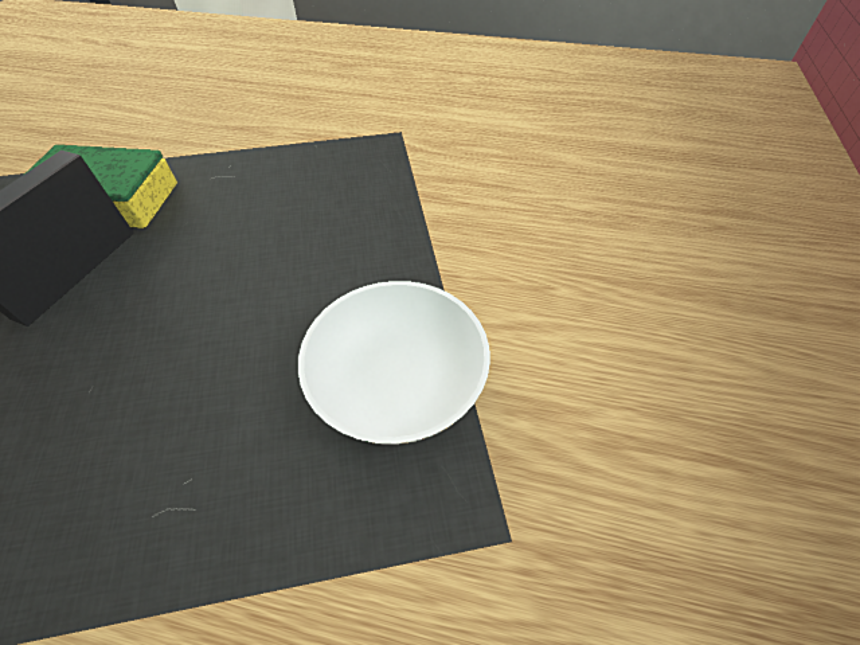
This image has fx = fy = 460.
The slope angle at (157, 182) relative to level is 89°.
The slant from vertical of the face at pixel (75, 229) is 0°.
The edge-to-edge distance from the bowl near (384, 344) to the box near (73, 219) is 18.0 cm.
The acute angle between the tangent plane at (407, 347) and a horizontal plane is 0°.
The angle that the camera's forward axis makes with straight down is 37°.
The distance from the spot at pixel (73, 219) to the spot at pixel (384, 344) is 21.9 cm.
